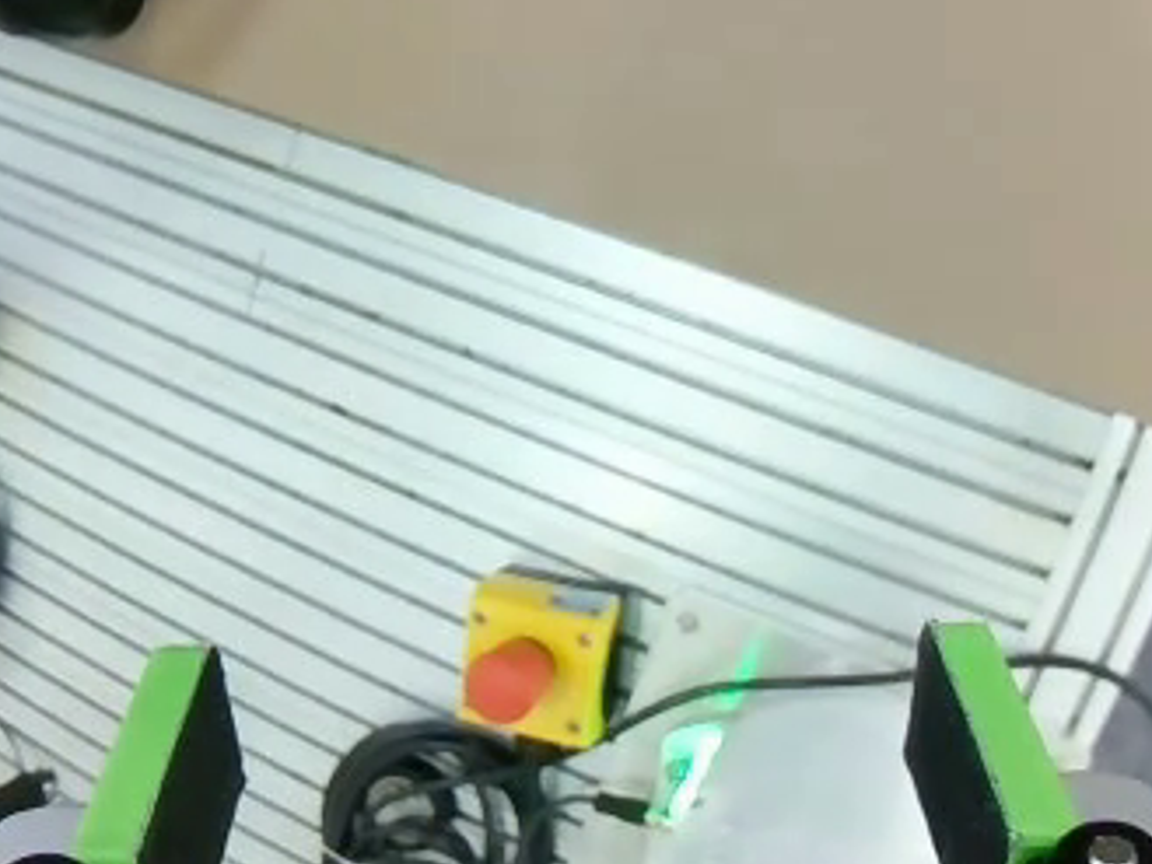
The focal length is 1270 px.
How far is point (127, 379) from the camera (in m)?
0.777
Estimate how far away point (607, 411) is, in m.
0.676
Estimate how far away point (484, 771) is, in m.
0.704
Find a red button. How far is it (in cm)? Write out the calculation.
Location: (509, 676)
Opposite edges: (475, 712), (542, 645)
Apparent size = √((542 − 475)² + (712 − 645)²) = 95 px
True size ≈ 4.8 cm
Depth = focal length × true size / apparent size = 1270 × 4.8 / 95 = 64.2 cm
